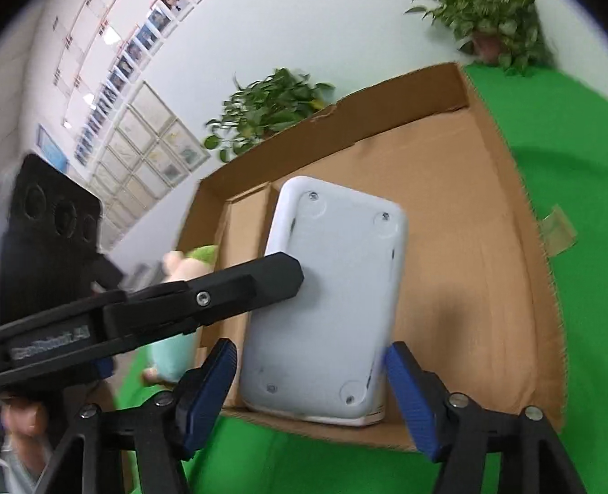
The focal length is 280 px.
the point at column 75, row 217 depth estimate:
4.8in
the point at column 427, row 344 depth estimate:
8.0in
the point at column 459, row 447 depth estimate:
2.2in
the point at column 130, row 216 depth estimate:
87.7in
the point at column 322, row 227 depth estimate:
4.6in
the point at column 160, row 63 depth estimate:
43.9in
